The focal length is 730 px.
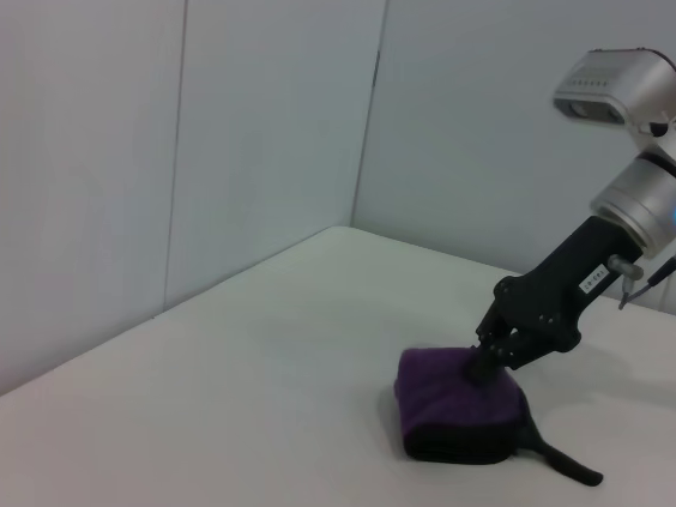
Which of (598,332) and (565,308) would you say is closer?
(565,308)

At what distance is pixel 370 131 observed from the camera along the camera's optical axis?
0.94 meters

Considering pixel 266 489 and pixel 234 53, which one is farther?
pixel 234 53

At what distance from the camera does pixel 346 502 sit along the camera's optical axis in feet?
1.46

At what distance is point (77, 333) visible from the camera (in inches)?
21.76

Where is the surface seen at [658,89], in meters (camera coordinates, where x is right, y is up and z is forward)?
(0.219, 0.113, 0.507)

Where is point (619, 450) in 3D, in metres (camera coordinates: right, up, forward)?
(0.209, -0.147, 0.549)

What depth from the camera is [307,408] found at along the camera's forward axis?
0.54 meters

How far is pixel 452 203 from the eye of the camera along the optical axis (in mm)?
923

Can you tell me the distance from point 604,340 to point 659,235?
0.904 feet

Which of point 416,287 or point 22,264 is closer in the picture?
point 22,264

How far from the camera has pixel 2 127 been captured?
1.421 ft

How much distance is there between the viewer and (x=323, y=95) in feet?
2.62

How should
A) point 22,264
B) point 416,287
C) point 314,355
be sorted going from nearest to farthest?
1. point 22,264
2. point 314,355
3. point 416,287

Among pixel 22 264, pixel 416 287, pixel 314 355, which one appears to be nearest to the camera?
pixel 22 264

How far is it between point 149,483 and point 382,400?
0.20 m

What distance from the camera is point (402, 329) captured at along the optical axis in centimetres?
69.1

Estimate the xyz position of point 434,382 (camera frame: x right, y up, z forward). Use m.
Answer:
(0.068, -0.092, 0.518)

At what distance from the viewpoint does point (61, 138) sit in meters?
0.48

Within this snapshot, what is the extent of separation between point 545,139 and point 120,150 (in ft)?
1.70

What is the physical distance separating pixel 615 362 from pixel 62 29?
0.55 metres

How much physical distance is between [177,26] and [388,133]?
42.8cm

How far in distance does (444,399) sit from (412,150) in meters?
0.48
